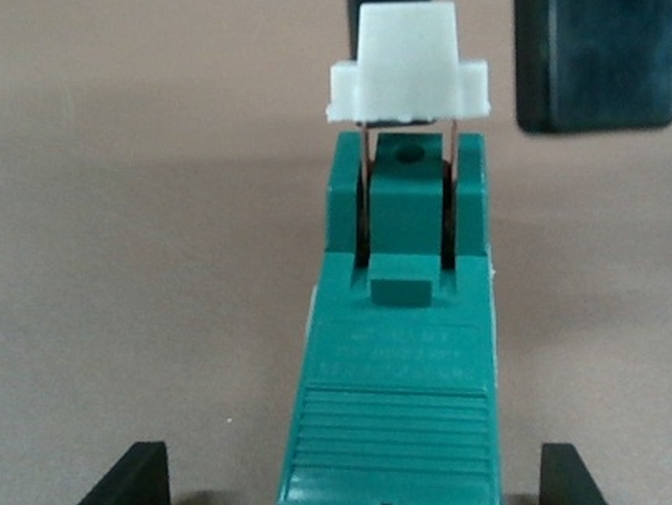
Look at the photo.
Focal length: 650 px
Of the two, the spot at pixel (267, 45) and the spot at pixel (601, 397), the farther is the spot at pixel (267, 45).
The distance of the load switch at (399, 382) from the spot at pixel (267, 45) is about 23.8 cm.
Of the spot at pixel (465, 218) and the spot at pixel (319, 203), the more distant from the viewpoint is the spot at pixel (319, 203).
